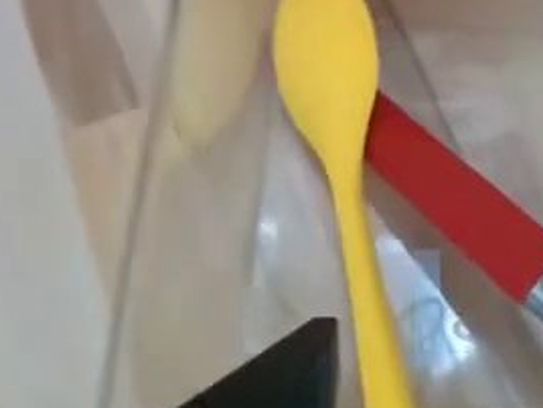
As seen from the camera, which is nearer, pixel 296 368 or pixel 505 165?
pixel 296 368

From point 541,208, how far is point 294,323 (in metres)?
0.10

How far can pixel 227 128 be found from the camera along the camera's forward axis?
246 mm

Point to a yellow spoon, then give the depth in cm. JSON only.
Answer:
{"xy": [351, 252], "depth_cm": 20.3}

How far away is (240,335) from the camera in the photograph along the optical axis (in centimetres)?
22.4

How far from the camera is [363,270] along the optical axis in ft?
0.66

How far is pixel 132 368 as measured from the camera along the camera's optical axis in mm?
226

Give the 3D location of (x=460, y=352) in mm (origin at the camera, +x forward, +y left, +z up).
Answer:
(210, -63, -49)

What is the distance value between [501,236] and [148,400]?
0.12 metres

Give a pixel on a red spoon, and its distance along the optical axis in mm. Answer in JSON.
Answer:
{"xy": [458, 212], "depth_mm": 183}

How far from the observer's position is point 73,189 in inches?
9.75

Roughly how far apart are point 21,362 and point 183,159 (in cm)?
8.5

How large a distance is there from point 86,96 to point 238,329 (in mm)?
103

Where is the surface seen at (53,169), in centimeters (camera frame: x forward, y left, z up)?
(25.1, 7.4, 1.2)

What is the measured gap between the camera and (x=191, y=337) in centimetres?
22.6

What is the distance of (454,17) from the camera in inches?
9.68

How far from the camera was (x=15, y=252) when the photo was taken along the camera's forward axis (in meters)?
0.24

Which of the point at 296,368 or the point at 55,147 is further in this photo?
the point at 55,147

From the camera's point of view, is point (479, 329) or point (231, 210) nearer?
point (479, 329)
